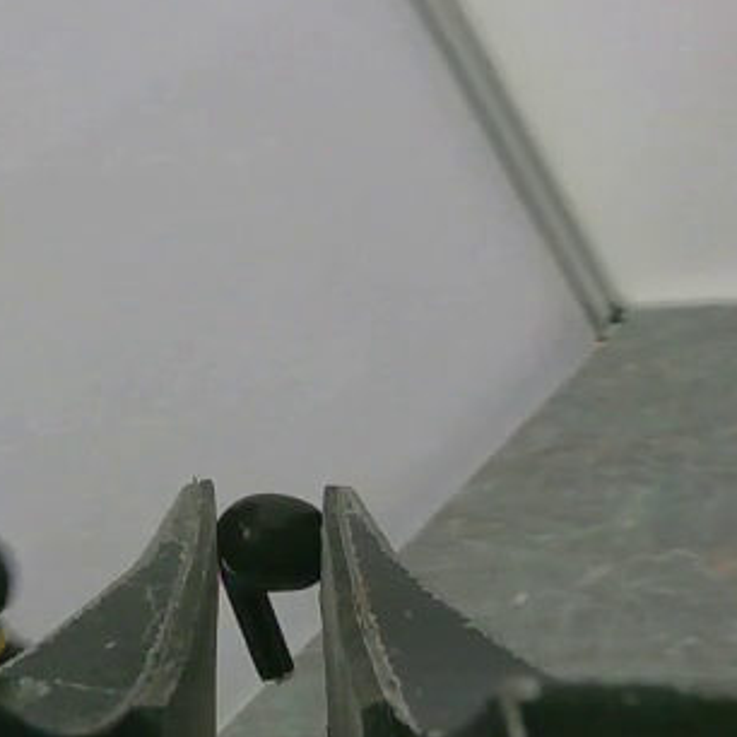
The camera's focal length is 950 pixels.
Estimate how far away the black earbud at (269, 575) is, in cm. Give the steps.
True size ≈ 3.2 cm
Opposite edges: (269, 494), (269, 680)
Size in pixels = 680 - 494 = 186 px
Distance from the camera = focal length · true size / size in pixels = 950 · 3.2 / 186 = 16.3 cm
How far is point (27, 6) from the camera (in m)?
0.676
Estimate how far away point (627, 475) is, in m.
0.651
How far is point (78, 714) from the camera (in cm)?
6.9
